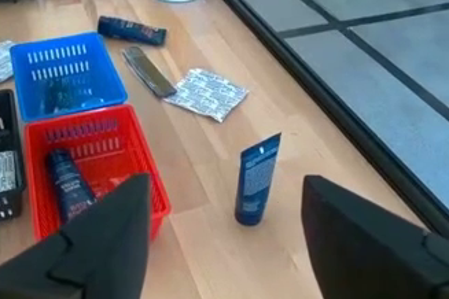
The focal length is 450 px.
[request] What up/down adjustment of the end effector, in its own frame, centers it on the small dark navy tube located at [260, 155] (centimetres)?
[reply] Move the gripper 10.9 centimetres down.
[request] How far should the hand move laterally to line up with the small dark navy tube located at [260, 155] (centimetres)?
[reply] 5.0 centimetres to the right, roughly.
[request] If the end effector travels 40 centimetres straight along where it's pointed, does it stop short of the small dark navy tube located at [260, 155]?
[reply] no
